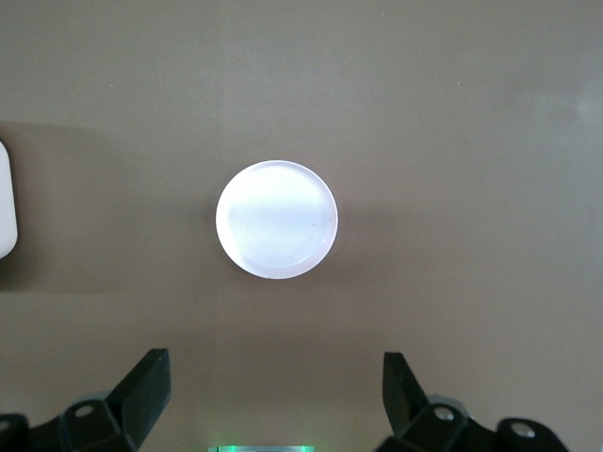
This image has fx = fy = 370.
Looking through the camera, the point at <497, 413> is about 68.0 cm away.
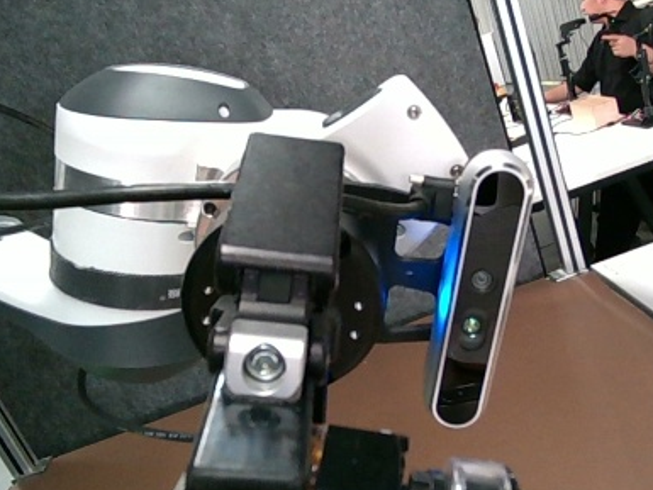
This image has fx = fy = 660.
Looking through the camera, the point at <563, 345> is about 104.6 cm away.
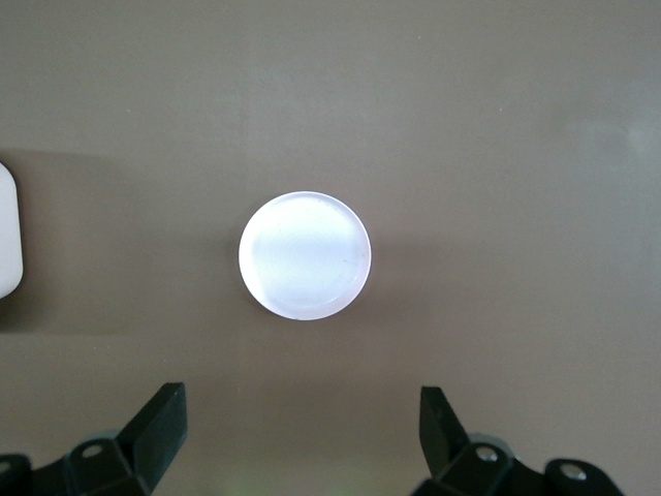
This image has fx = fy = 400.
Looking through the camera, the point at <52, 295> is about 57.1 cm away.
